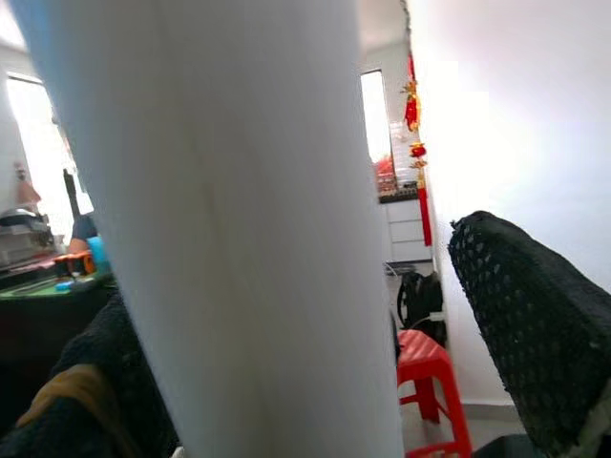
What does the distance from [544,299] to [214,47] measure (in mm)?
65

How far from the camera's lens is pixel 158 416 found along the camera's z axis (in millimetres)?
65

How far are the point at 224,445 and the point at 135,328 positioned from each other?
0.024 meters

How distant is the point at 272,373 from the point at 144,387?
0.023m

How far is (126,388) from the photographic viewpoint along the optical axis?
2.43 inches

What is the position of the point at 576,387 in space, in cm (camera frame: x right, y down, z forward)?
(4.1, 2.5, 6.0)

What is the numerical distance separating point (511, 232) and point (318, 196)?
0.050 m

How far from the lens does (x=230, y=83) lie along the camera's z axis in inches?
1.80

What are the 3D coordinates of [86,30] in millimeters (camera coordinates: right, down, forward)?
(-29, -25, 49)

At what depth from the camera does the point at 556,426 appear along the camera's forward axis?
2.51 inches

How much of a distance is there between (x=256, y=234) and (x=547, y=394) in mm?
56

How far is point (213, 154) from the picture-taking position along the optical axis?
48mm

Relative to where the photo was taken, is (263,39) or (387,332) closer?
(263,39)

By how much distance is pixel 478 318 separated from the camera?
8.4 cm

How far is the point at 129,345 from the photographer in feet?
0.206

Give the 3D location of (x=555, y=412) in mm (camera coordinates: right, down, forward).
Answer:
(40, 31, 63)

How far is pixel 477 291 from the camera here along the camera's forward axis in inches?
3.26

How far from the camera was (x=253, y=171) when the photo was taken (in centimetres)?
4.9

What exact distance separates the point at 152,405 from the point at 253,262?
1.33 inches
